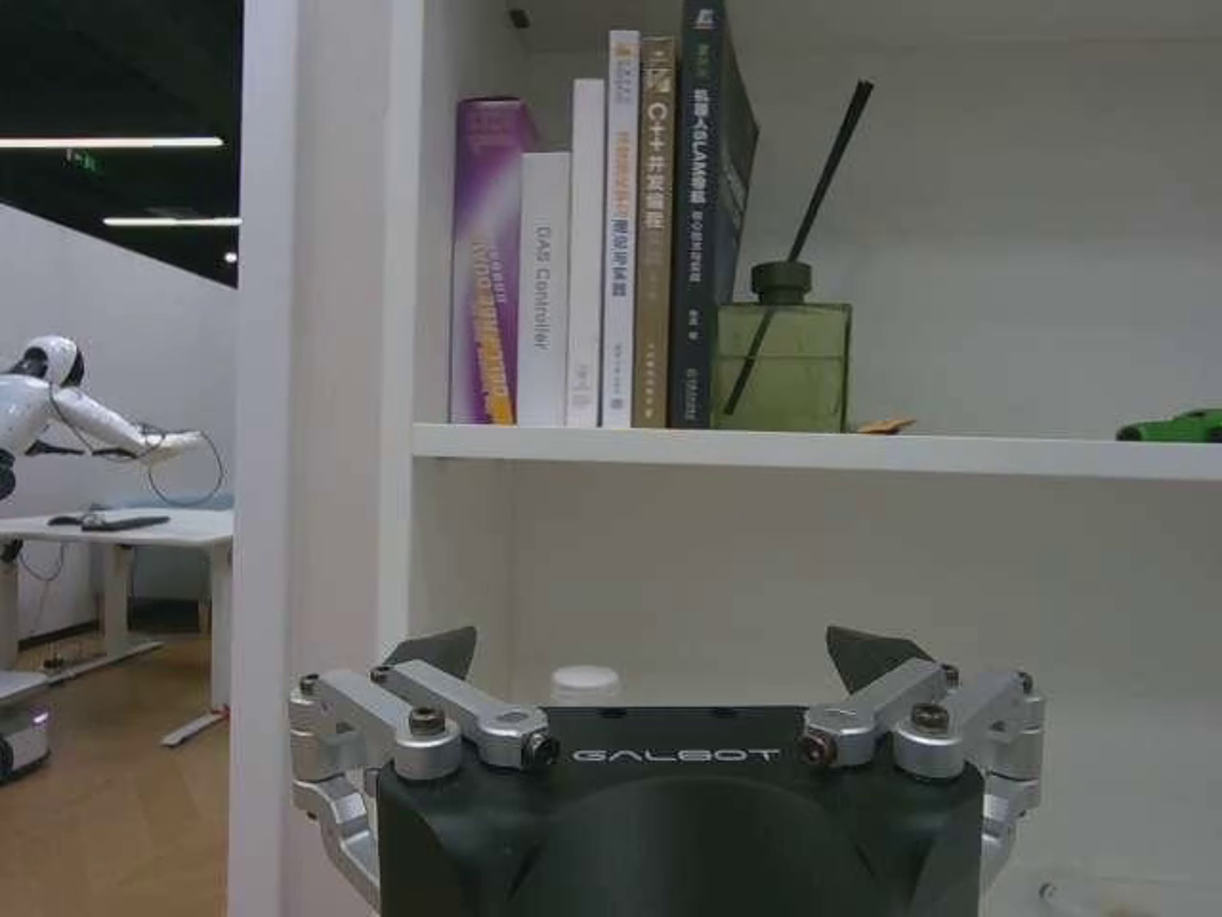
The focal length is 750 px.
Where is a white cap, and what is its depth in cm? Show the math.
Location: (579, 686)
Edges: (552, 685), (619, 685)
Apparent size = 619 - 552 = 67 px
Physical size ≈ 3.8 cm
Distance from the camera = focal length × physical size / apparent size = 750 × 3.8 / 67 = 42.5 cm
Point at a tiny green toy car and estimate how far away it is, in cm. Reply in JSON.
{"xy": [1190, 428], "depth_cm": 45.0}
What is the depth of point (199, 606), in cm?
395.3
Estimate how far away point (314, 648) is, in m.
0.677
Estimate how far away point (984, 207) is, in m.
0.597
